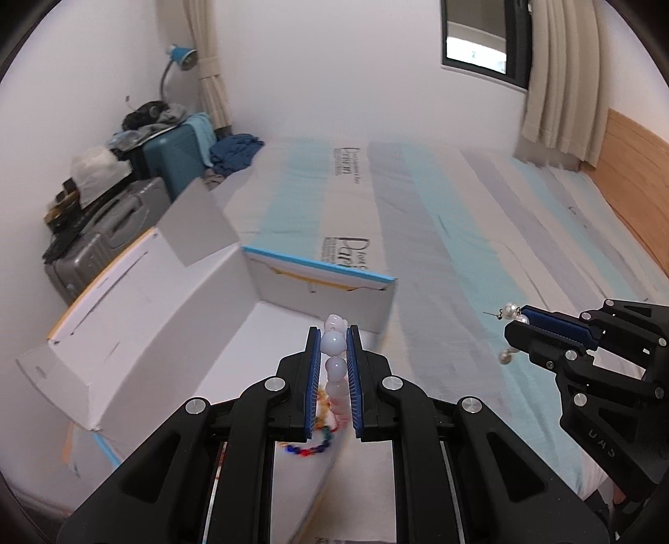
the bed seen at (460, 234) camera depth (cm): 59
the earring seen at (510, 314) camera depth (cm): 14
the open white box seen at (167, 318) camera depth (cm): 26
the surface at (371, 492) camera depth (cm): 21
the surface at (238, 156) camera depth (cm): 91
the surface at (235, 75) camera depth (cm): 81
